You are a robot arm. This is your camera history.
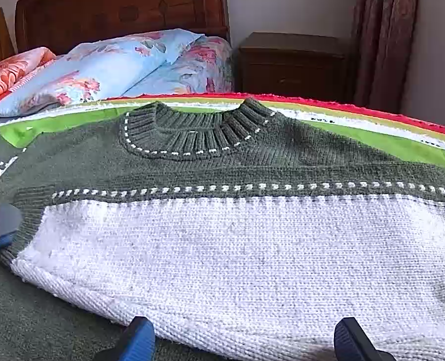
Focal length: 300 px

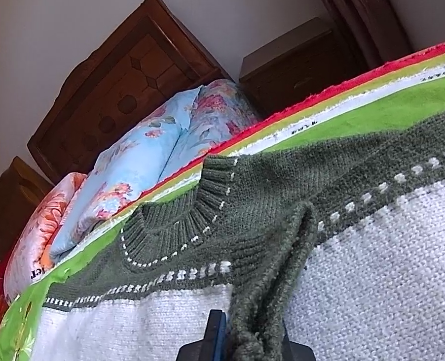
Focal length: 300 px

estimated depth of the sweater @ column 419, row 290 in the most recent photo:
0.075 m
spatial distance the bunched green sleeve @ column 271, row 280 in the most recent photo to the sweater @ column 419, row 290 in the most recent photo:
0.056 m
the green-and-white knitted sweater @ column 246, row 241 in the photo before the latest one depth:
0.156 m
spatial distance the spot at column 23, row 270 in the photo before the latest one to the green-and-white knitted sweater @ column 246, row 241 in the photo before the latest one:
0.142 m
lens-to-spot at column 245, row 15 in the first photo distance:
1.427 m
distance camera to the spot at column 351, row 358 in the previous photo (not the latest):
0.079 m
